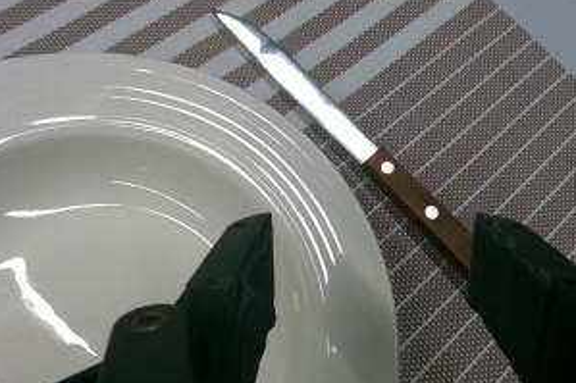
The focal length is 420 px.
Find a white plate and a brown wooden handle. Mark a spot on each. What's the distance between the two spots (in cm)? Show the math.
White plate: pixel (104, 154), depth ≈ 16.0 cm
Brown wooden handle: pixel (442, 228), depth ≈ 18.1 cm
Offset across the image ≈ 13.7 cm
Depth offset = 18.1 − 16.0 = 2.1 cm
Total distance = √(offset across the image² + depth offset²) = √(13.7² + 2.1²) = 13.9 cm
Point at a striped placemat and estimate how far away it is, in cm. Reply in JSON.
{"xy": [440, 74], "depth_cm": 21.4}
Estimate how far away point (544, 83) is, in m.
0.220
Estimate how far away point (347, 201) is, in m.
0.153
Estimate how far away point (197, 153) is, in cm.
16.1
